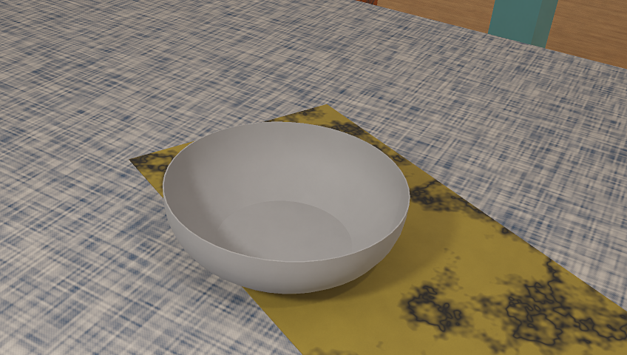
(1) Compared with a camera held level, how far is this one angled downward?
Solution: 33 deg
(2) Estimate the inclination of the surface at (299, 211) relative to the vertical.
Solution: 90 deg
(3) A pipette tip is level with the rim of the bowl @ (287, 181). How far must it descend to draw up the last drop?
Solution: 65 mm
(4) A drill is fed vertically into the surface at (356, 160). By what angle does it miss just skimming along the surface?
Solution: 15 deg
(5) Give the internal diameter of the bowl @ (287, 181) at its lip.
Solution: 210 mm
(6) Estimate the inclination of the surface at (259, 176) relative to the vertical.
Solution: 50 deg
